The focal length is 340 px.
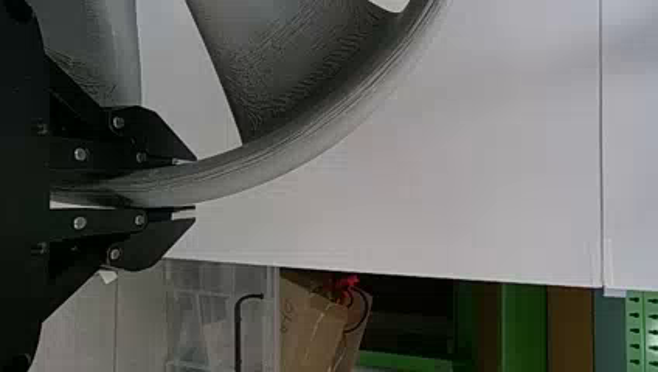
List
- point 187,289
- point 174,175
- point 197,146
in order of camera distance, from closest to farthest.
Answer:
1. point 174,175
2. point 197,146
3. point 187,289

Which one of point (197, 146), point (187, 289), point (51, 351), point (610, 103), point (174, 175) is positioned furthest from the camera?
point (187, 289)

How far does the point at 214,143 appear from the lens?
463 mm

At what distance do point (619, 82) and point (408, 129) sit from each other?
0.222 meters

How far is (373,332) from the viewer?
1.315 meters

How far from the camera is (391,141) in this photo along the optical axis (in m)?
0.405

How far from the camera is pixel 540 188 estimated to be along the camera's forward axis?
365 mm

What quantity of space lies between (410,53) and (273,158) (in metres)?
0.061

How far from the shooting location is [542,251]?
0.362m

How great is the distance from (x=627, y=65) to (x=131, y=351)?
96.2 centimetres

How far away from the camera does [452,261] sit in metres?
0.384

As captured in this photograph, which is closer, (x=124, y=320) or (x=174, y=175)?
(x=174, y=175)

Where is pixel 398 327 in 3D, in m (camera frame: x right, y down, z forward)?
(0.266, 0.548, 1.318)

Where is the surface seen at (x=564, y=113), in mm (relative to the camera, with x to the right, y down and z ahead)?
(254, -82, 361)

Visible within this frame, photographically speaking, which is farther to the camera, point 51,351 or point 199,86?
point 51,351

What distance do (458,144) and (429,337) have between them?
3.619 feet

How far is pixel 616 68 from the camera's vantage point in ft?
1.151

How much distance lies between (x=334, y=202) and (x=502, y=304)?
306mm

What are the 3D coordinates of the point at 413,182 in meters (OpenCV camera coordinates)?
(0.098, -0.008, 0.397)

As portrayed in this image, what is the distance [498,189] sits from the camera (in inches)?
14.76

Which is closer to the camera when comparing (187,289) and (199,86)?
(199,86)

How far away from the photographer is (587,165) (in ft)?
1.164

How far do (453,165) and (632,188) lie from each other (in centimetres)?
17.9
